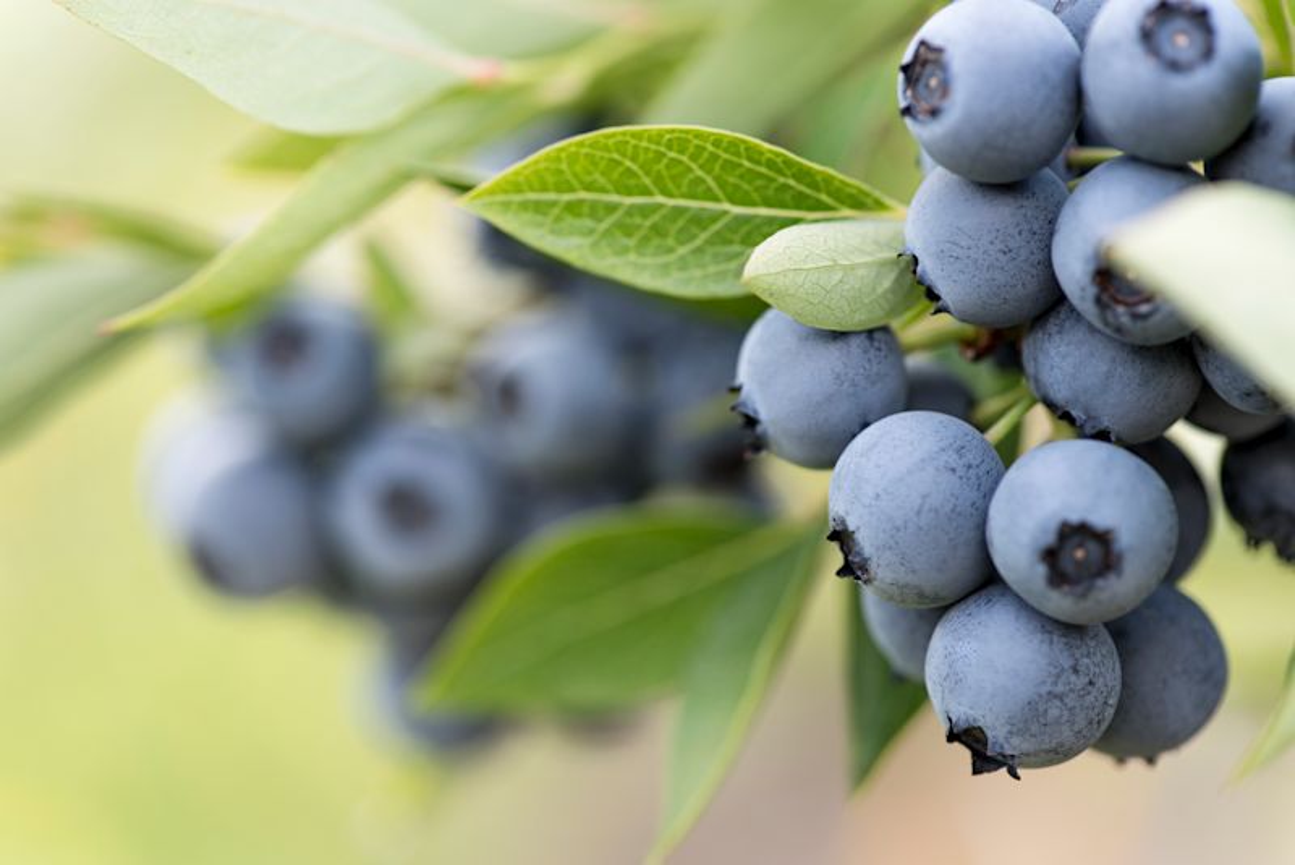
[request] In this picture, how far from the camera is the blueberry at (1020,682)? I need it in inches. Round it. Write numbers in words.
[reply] seven inches
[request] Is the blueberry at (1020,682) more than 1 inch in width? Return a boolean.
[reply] false
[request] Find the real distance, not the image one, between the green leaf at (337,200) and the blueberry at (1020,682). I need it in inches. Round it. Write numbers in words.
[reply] three inches
